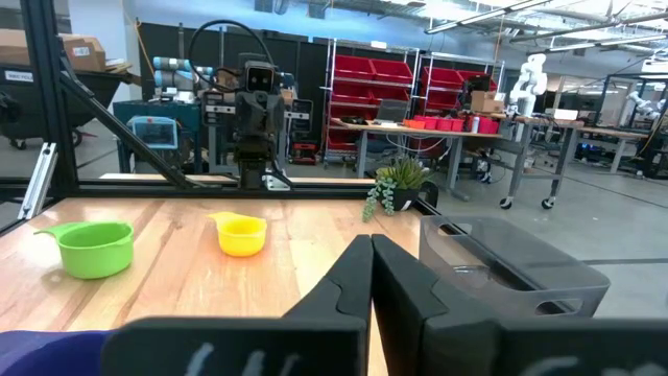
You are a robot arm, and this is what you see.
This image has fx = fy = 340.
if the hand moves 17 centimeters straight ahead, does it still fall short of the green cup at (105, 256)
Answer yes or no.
yes
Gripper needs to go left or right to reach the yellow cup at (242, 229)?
left
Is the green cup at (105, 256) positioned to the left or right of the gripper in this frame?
left
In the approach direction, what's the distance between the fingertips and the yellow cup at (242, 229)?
approx. 36.0 centimeters
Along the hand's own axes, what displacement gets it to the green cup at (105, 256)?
left by 28.3 centimeters, down by 15.6 centimeters and forward by 24.5 centimeters
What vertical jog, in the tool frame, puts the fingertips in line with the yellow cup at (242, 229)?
down by 18.0 centimeters
